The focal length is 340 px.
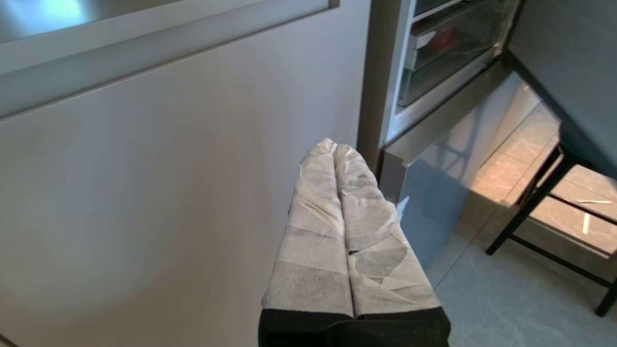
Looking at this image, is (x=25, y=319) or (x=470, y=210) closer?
(x=25, y=319)

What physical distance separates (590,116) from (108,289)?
1063 millimetres

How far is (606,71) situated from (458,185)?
17.11 inches

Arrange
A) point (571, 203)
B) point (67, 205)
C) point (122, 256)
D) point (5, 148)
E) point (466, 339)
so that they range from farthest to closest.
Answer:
point (571, 203) → point (466, 339) → point (122, 256) → point (67, 205) → point (5, 148)

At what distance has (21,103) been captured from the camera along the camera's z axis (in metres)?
0.261

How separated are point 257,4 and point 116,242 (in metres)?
0.296

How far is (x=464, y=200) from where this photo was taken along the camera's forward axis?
1.275m

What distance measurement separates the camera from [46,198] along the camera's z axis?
11.87 inches

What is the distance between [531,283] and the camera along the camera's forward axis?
135.6 centimetres

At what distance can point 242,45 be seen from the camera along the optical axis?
0.366 m

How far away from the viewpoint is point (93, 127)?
300mm

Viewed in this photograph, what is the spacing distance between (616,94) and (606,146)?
0.136m

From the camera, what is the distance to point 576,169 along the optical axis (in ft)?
5.896

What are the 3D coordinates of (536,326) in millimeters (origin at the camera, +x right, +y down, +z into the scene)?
(799, 535, 1236)

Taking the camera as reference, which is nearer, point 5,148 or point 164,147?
point 5,148

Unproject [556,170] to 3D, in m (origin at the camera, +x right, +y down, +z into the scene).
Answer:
(0.808, -0.010, 1.150)

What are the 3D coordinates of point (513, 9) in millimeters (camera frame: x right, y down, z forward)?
(508, -407, 873)

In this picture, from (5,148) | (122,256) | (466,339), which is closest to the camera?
(5,148)

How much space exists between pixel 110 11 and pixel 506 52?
0.993 m

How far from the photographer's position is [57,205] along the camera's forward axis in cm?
31.2

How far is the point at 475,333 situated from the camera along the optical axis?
3.990ft

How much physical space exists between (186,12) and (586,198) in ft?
6.505

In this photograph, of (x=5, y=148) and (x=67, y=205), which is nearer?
(x=5, y=148)
